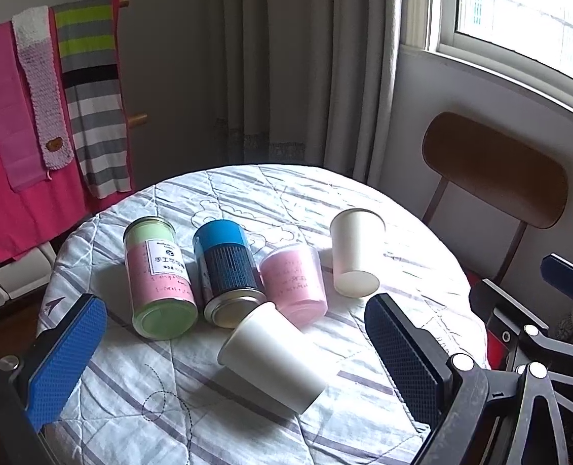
sensor-to-spot at pixel (68, 0) distance:
0.73 metres.
the round table located at (189, 455) camera range:
0.20 metres.
camera range to the spot at pixel (269, 133):
1.24 metres.
camera-nearest of the spot at pixel (72, 371) and the spot at pixel (97, 151):
The spot at pixel (72, 371).
